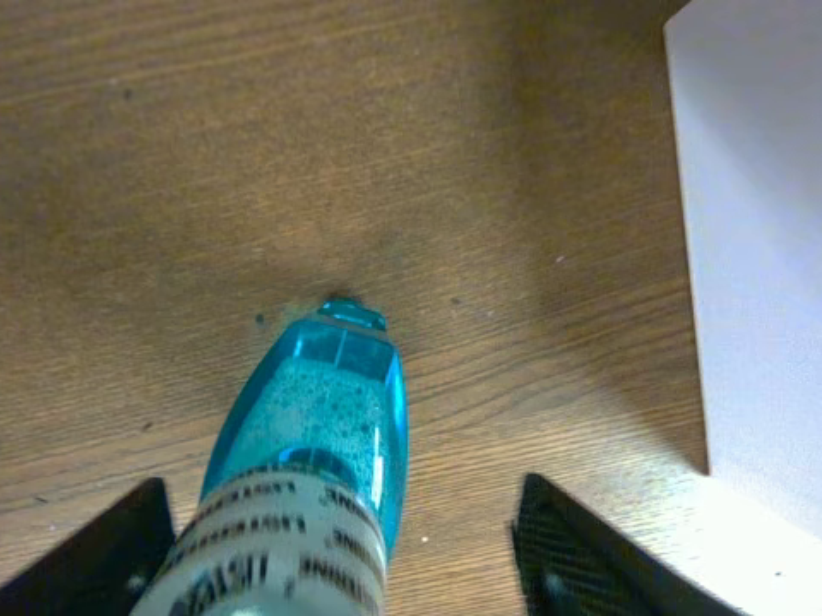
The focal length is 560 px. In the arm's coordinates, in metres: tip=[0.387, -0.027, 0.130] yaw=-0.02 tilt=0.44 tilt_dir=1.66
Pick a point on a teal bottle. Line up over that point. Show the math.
Teal bottle: pixel (312, 420)
Going straight down, the gripper lands at: (343, 505)
Offset right in the image ~ -0.005 m
Offset up in the image ~ 0.015 m
Image right, in the arm's axes = (cos(yaw), sin(yaw)) = (cos(-0.02), sin(-0.02)) = (1.000, -0.020)
Image up, in the arm's axes = (-sin(yaw), cos(yaw)) = (0.020, 1.000)
Move = offset right * image right + offset up * image up = -0.005 * (1.000, -0.020) + 0.015 * (0.020, 1.000) = (-0.005, 0.015) m
Goal = tip + move = (0.387, -0.027) + (-0.005, 0.015) = (0.382, -0.012) m
Distance to move = sqrt((-0.005)**2 + 0.015**2) = 0.016 m
Lined up before moving (within 0.02 m)? 0.016 < 0.02, so yes
